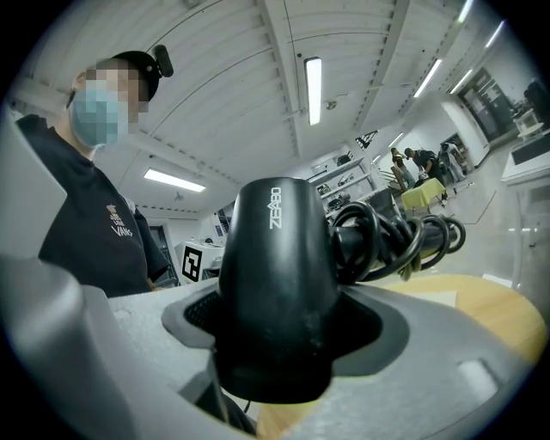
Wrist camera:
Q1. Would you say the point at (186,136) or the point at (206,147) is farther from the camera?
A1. Of the point at (186,136) and the point at (206,147), the more remote from the camera is the point at (206,147).

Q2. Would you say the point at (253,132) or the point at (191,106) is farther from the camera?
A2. Of the point at (253,132) and the point at (191,106), the more remote from the camera is the point at (253,132).

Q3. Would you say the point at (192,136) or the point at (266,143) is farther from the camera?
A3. Of the point at (192,136) and the point at (266,143), the more remote from the camera is the point at (266,143).

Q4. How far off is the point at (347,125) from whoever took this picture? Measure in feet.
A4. The point at (347,125) appears at a camera distance of 9.7 ft.

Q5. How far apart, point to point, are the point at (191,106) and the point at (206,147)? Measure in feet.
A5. The point at (206,147) lies at a distance from the point at (191,106) of about 2.7 ft.

